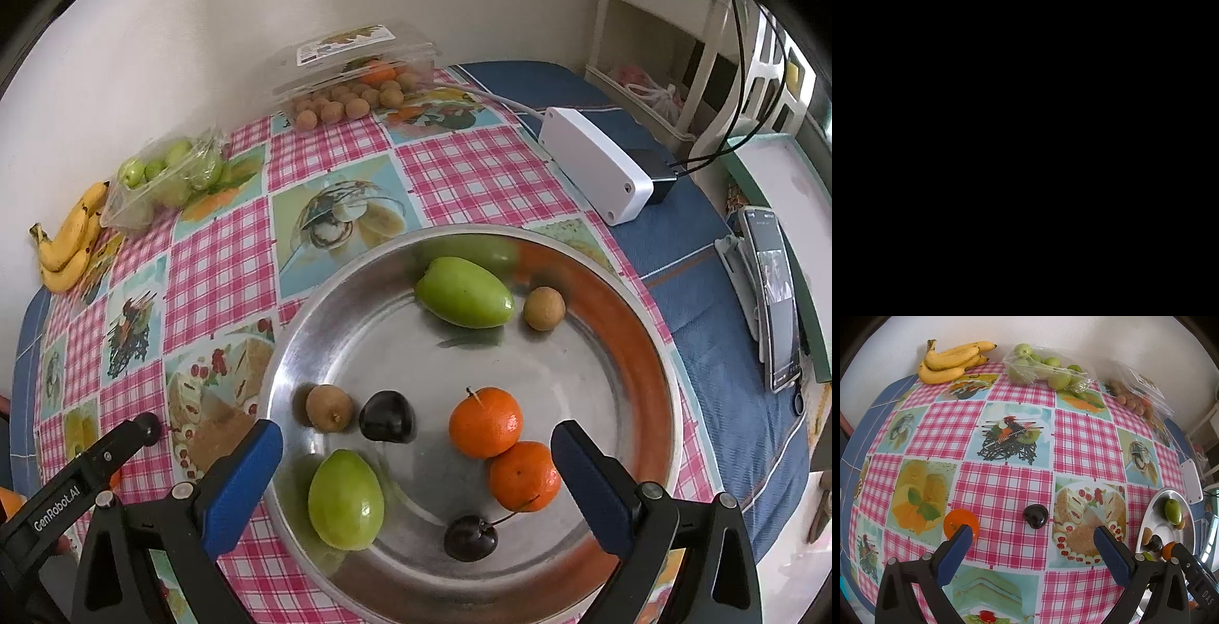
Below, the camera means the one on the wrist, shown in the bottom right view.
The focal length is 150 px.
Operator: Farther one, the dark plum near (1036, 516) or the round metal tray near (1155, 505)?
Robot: The round metal tray.
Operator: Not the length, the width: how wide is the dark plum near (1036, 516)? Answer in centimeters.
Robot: It measures about 2.5 cm.
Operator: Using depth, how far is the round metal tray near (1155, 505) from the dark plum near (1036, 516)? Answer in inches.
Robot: It's about 8.2 in.
